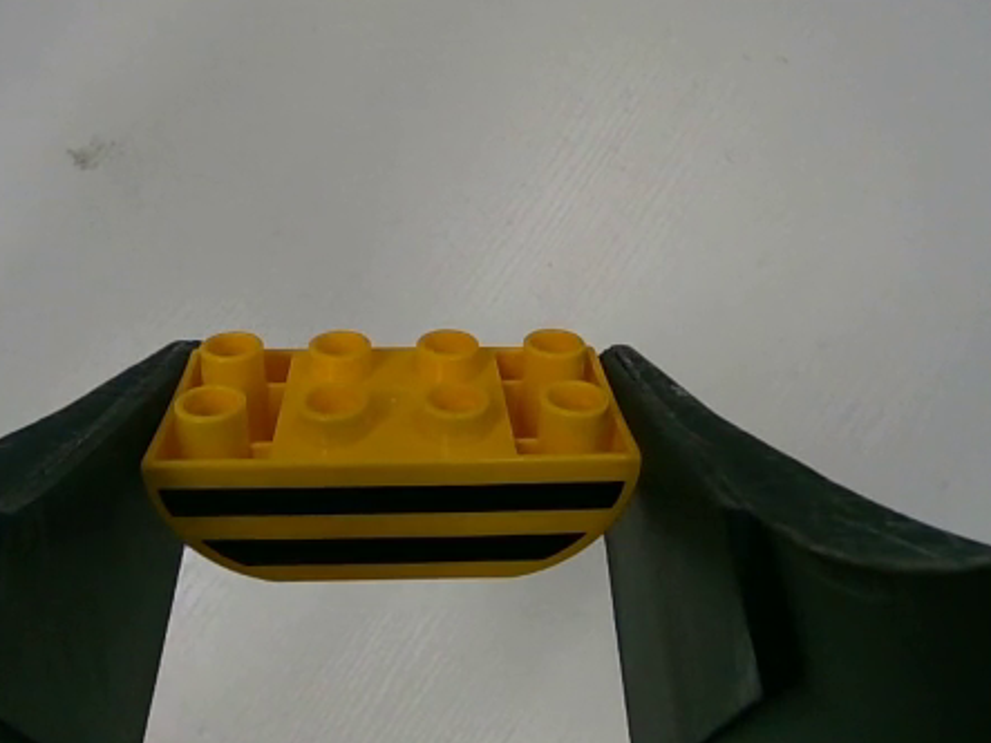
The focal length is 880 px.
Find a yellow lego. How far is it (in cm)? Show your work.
Position in the image: (446, 455)
Endpoints: (146, 457), (636, 452)
Size in pixels = √((636 − 146)² + (457 − 452)²) = 490 px
Physical size ≈ 6.2 cm
Distance from the camera = focal length × physical size / size in pixels = 880 × 6.2 / 490 = 11.1 cm
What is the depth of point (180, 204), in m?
0.37
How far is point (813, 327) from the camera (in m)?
0.35
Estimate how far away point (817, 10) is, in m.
0.39
